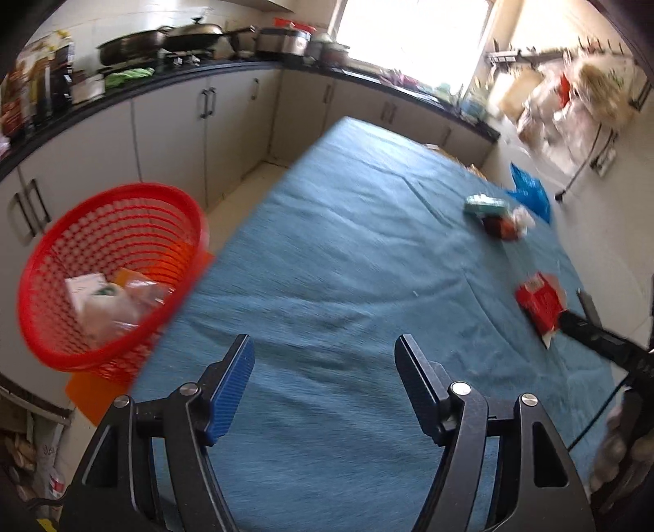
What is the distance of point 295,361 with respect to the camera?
144 millimetres

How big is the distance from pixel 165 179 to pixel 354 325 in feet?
3.126

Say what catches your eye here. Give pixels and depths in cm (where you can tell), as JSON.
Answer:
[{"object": "blue-covered desk", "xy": [336, 244], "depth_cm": 21.8}, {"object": "red basket", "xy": [110, 278]}, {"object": "whitish packet", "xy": [98, 299]}]

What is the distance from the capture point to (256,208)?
0.741ft

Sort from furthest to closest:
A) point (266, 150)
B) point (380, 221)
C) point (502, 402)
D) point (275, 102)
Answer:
1. point (266, 150)
2. point (275, 102)
3. point (380, 221)
4. point (502, 402)

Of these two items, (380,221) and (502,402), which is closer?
(502,402)

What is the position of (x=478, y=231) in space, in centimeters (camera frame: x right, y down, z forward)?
(23.0, -6.2, 32.6)

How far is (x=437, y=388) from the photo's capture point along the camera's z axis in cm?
7.3

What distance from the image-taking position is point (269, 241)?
0.659ft

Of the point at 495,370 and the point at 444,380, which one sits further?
the point at 495,370

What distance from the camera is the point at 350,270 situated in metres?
0.204

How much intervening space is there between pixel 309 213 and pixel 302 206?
0.012 meters

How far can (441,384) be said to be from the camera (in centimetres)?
7.5

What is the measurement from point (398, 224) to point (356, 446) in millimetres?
226

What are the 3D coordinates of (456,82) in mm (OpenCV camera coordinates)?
(1048, -1520, 1372)

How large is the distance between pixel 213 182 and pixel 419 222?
1170mm

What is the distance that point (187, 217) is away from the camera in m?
0.205

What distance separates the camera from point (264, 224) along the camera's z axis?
8.37 inches
